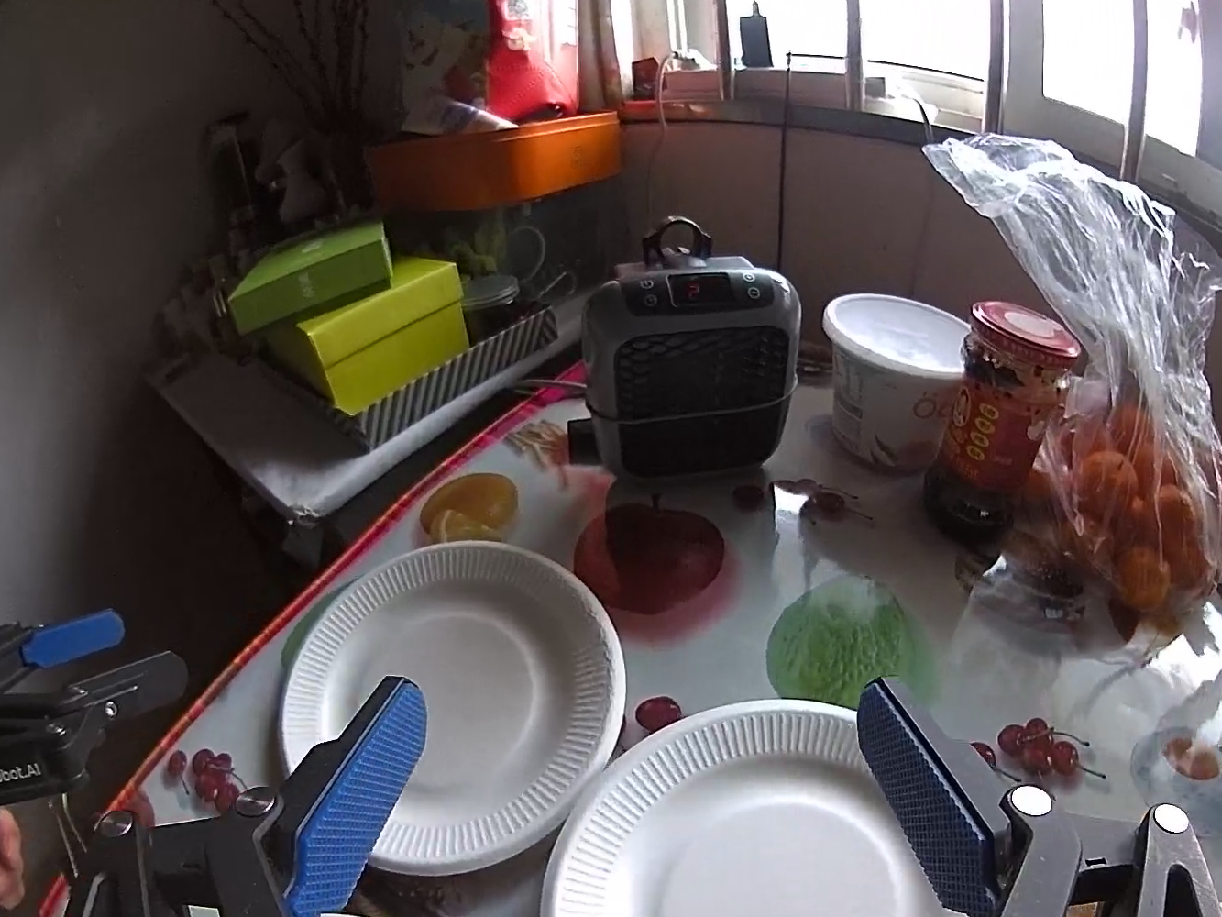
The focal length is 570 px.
the heater depth value: 0.283 meters.
the table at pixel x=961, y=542 depth value: 0.304 meters.
grip width for the heater: 0.116 meters.
